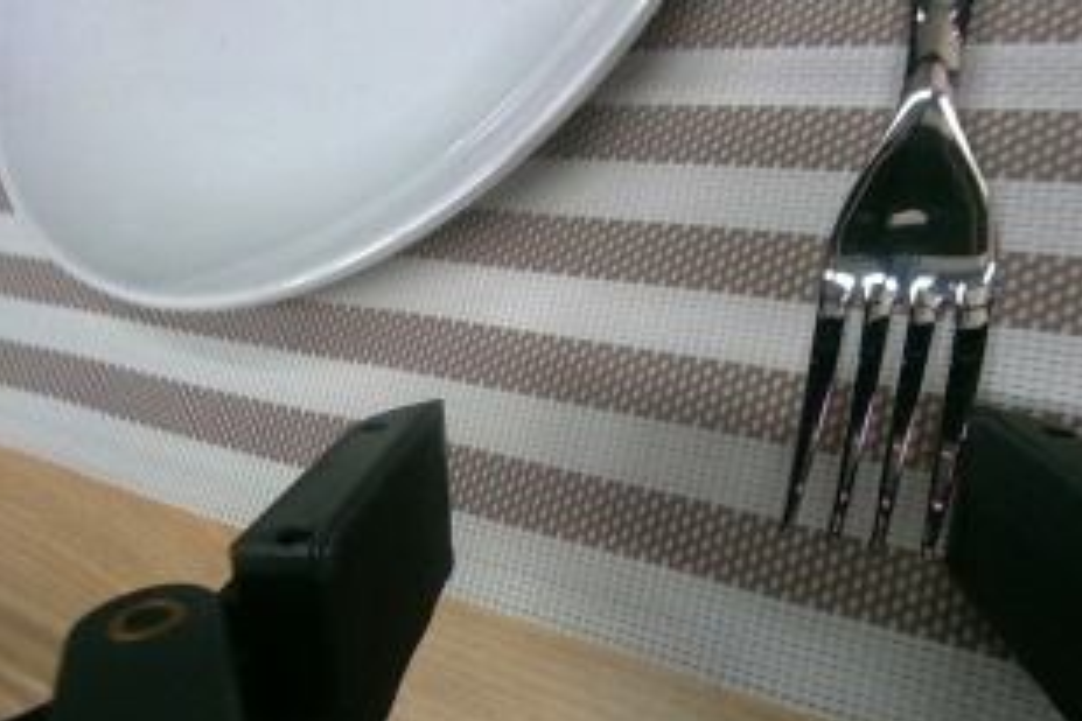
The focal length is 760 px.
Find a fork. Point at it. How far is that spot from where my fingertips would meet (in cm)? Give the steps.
Where the fingertips would meet: pixel (685, 477), depth ≈ 11.2 cm
Fork: pixel (912, 246), depth ≈ 10.6 cm
Ahead = object depth - fingertip depth = 10.6 - 11.2 = -0.6 cm
Right of the fingertips ≈ 3.1 cm
Down from the fingertips ≈ -3.3 cm
Straight-line distance = √(ahead² + right² + down²) = √((-0.6)² + 3.1² + (-3.3)²) = 4.6 cm
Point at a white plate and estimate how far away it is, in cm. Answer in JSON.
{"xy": [243, 141], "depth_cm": 17.0}
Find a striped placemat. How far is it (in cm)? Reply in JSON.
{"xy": [593, 313], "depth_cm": 13.4}
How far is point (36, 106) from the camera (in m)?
0.19
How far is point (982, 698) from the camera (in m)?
0.10
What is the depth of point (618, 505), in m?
0.12
